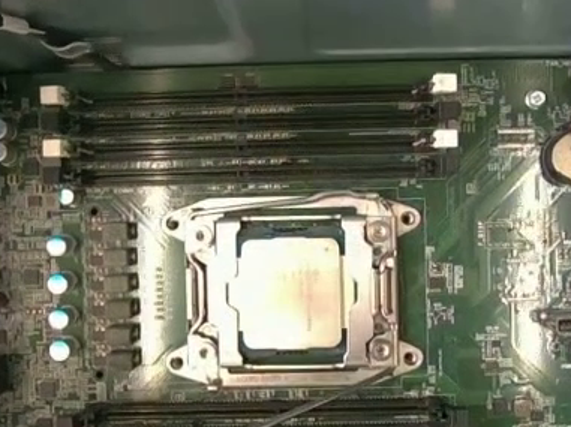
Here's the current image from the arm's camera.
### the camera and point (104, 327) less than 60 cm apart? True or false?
True

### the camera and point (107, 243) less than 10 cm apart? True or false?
False

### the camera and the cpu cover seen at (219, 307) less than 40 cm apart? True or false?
True

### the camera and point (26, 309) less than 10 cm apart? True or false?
False

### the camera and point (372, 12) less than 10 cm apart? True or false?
False

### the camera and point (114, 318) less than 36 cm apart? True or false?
True

